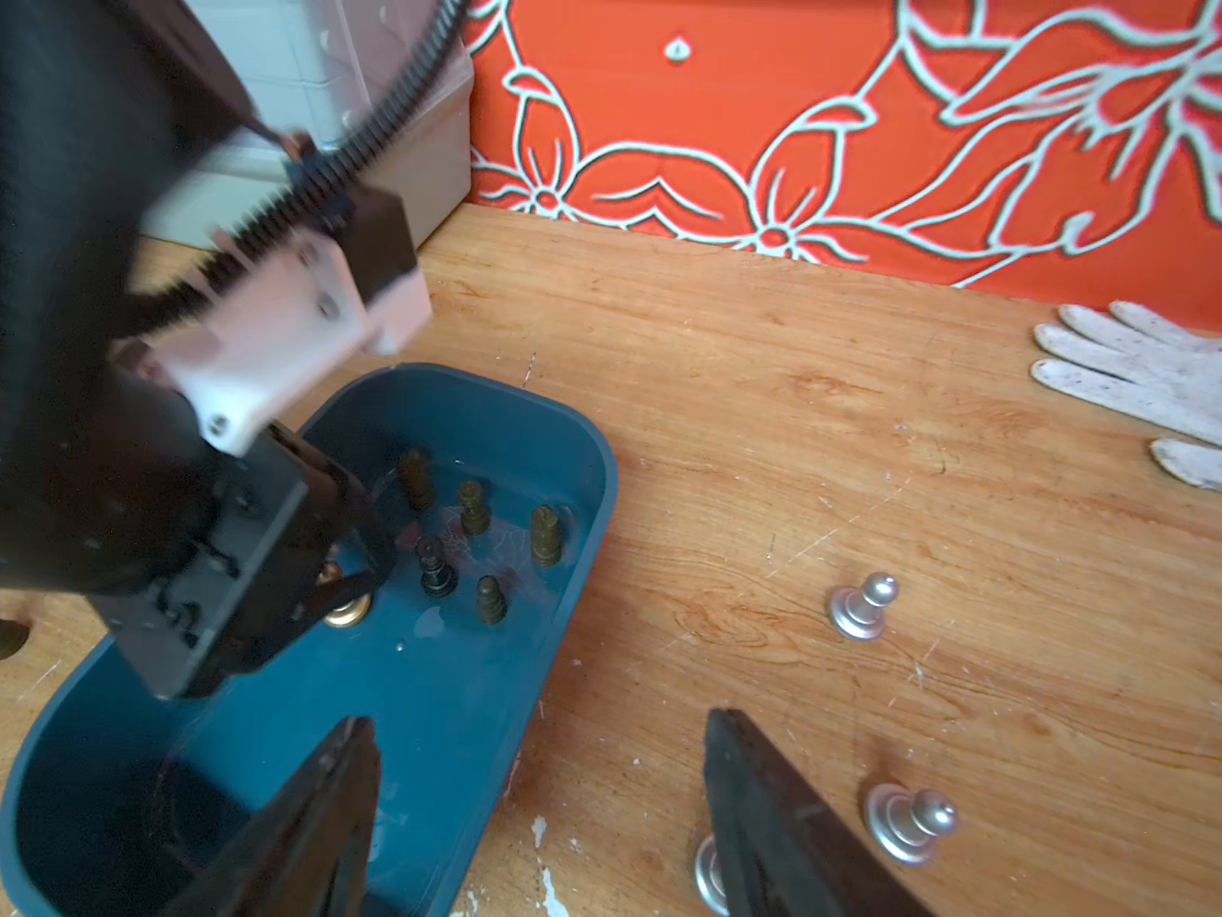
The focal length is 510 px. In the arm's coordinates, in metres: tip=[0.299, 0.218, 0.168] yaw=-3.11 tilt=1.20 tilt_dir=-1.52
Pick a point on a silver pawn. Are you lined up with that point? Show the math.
Silver pawn: pixel (858, 606)
Where the gripper would land if lowered straight down: (558, 855)
Error right in the image ≈ 0.148 m
Error up in the image ≈ 0.090 m
Image right, in the arm's axes = (cos(yaw), sin(yaw)) = (cos(-3.11), sin(-3.11)) = (-1.000, -0.032)
Image up, in the arm's axes = (-sin(yaw), cos(yaw)) = (0.032, -1.000)
Move = error right · image right + error up · image up = 0.148 · (-1.000, -0.032) + 0.090 · (0.032, -1.000) = (-0.145, -0.095) m
Target = tip + move = (0.299, 0.218) + (-0.145, -0.095) = (0.154, 0.123) m
Distance to move = √((-0.145)² + (-0.095)²) = 0.173 m
Lined up (within 0.02 m)? 0.173 ≥ 0.02, so no
